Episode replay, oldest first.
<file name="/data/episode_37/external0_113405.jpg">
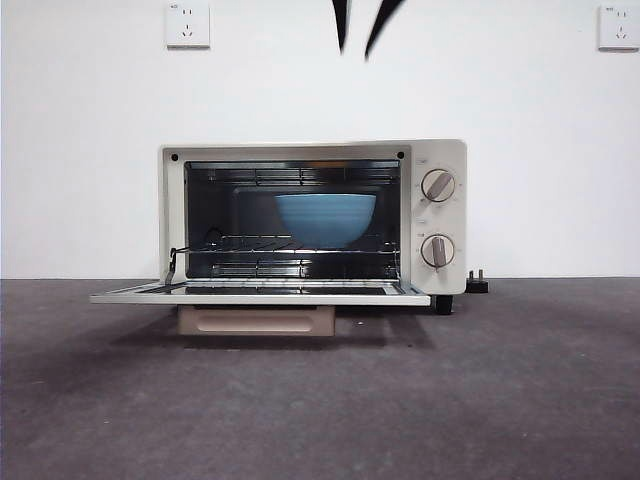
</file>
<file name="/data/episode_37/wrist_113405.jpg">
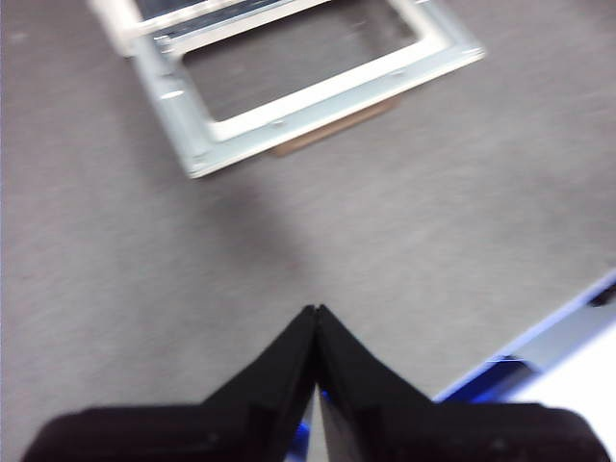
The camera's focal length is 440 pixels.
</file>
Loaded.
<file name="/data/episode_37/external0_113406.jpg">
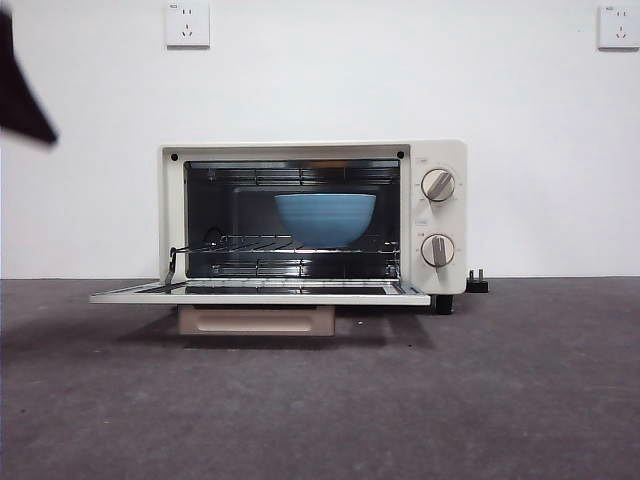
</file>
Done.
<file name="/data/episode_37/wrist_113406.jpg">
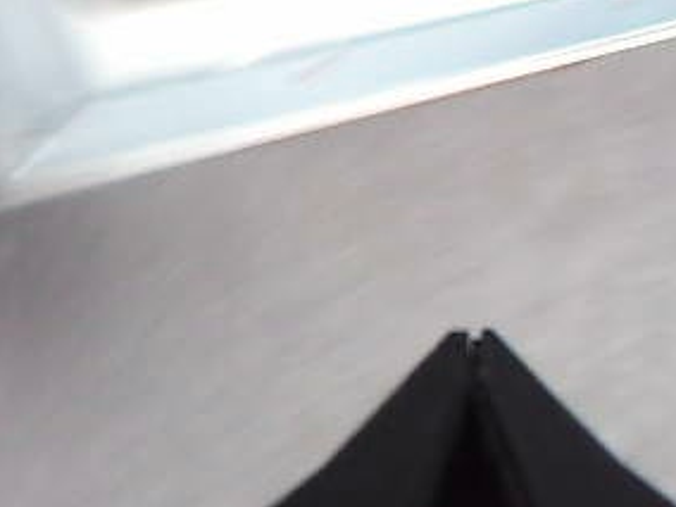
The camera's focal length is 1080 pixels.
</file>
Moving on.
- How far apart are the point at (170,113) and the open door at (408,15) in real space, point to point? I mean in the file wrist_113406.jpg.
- 7.4 centimetres
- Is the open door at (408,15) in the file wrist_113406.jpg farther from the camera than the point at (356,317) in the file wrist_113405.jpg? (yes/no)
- no
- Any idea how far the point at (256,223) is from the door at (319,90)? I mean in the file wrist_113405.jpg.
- 12.8 centimetres
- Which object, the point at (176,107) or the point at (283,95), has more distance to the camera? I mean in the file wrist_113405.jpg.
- the point at (283,95)
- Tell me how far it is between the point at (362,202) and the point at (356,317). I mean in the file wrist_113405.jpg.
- 10.4 centimetres
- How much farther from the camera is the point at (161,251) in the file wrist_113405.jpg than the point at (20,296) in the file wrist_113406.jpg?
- 9.6 centimetres
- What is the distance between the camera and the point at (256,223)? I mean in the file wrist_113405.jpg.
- 38.6 centimetres
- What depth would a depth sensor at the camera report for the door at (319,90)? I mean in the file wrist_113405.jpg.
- 38.1 centimetres
